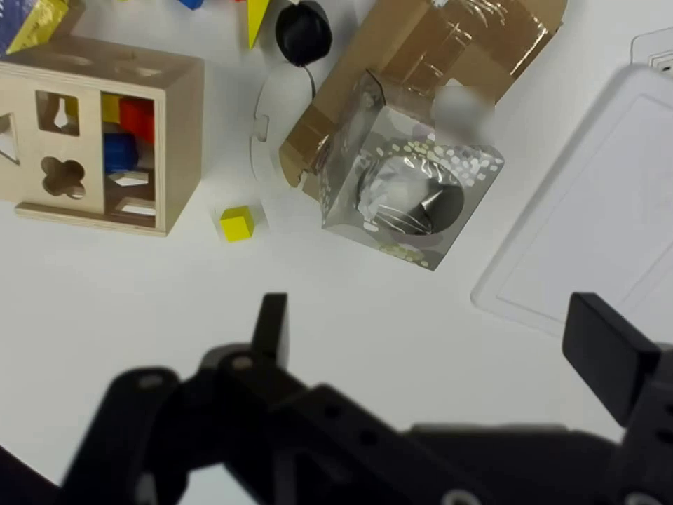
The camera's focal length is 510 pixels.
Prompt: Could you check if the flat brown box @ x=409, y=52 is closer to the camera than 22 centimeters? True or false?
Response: false

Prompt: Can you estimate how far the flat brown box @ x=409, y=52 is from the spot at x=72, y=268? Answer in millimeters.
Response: about 489 millimeters

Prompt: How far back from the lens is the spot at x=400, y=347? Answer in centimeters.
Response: about 72.0 centimeters

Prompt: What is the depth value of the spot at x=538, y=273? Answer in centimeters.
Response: about 66.0 centimeters

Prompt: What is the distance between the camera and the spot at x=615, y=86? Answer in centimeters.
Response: about 54.5 centimeters

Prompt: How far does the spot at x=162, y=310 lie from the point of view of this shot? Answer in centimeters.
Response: about 68.8 centimeters

